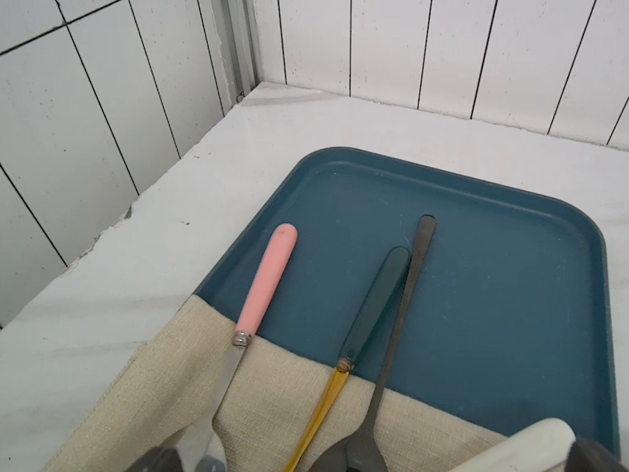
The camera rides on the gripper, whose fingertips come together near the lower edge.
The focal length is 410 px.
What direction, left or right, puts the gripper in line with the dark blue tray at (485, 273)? right
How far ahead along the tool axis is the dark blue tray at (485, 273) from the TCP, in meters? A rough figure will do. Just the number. 0.17
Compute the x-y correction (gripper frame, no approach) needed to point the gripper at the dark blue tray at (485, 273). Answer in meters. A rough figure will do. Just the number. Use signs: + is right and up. (0.09, -0.06)
